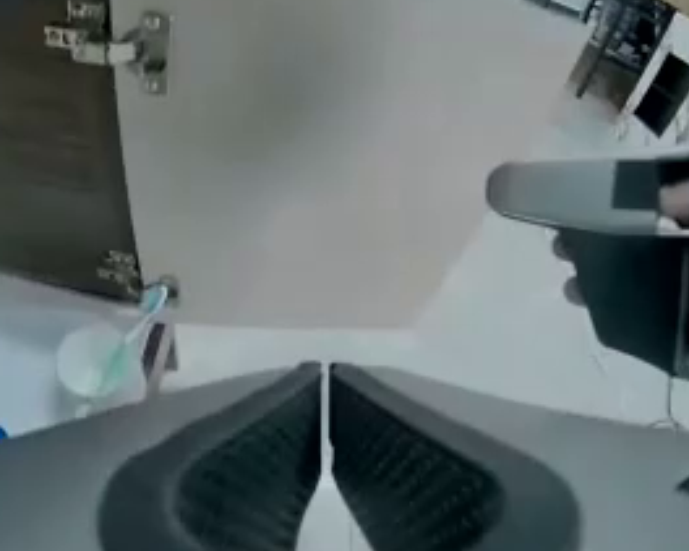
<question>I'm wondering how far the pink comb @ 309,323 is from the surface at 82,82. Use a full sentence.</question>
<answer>I can't answer that: there isn't a pink comb in the photo.</answer>
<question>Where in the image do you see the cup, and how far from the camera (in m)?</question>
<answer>103,361, 0.366 meters</answer>
